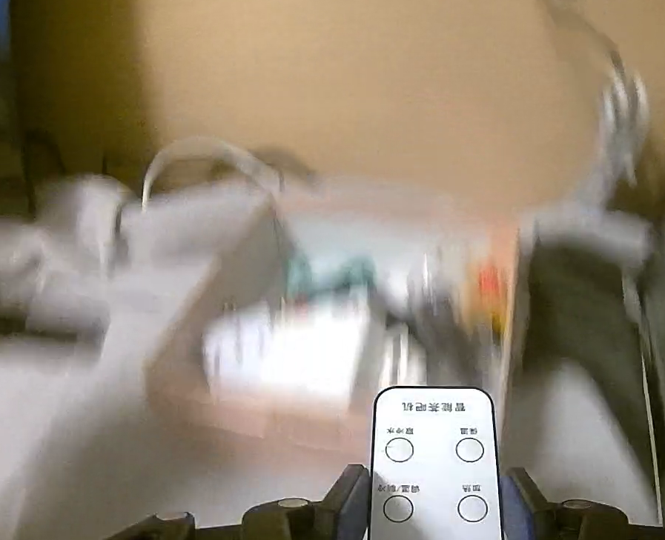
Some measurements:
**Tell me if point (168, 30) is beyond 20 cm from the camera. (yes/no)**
Yes.

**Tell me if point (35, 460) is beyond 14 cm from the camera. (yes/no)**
Yes.

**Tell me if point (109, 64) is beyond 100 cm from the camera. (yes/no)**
No.

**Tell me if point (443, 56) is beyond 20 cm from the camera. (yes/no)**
Yes.

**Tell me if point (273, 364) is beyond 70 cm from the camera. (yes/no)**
No.

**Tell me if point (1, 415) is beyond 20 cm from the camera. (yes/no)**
Yes.

